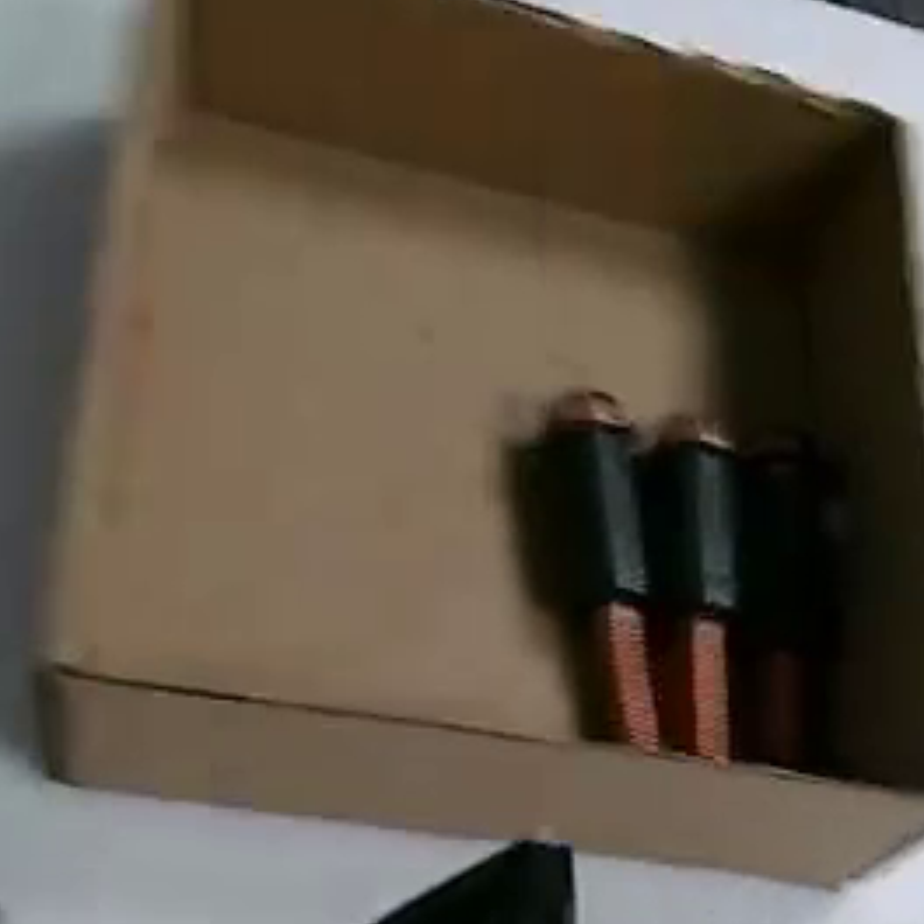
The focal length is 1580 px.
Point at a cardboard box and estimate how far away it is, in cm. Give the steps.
Pixel: (421, 204)
Opposite edges: (490, 835), (598, 34)
Apparent size = sqrt((598 - 490)^2 + (835 - 34)^2) = 808 px
Physical size ≈ 16.6 cm
Depth = focal length * physical size / apparent size = 1580 * 16.6 / 808 = 32.5 cm
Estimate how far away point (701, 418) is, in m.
0.357
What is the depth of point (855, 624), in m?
0.322
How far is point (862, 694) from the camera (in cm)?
31.4
